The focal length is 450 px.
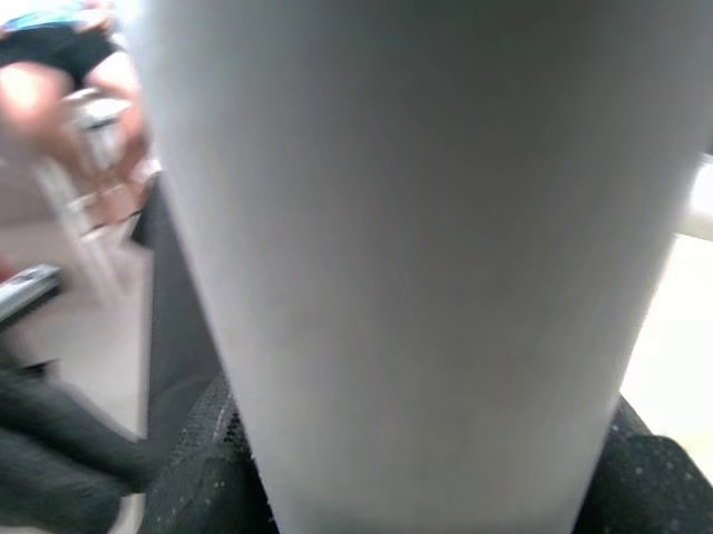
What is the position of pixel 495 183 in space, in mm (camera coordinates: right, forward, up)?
(13, 41, 7)

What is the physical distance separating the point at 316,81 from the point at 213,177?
15 millimetres

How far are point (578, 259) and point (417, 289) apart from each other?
0.054 ft

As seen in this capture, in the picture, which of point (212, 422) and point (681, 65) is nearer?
point (681, 65)

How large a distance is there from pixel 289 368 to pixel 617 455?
46 mm

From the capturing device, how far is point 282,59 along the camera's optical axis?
1.53 inches

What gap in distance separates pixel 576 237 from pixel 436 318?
16 mm

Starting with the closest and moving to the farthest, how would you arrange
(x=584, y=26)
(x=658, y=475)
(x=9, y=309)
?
(x=584, y=26)
(x=658, y=475)
(x=9, y=309)

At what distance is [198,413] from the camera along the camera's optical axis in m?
0.066

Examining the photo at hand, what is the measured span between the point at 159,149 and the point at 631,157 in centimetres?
4.8

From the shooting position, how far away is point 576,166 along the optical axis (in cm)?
4.1

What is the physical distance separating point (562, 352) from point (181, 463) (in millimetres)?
50

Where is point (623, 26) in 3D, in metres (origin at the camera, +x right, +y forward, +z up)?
(0.022, 0.037, 0.020)

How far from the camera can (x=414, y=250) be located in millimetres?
44

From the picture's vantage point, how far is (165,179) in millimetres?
52

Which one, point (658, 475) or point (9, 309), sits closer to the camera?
point (658, 475)

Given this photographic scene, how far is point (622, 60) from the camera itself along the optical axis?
0.038m

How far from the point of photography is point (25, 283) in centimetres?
17.1

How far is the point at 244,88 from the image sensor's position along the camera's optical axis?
41 mm

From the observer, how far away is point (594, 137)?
0.131ft

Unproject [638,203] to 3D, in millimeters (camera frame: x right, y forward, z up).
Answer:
(28, 44, 6)

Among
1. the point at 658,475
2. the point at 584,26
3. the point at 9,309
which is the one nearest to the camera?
the point at 584,26
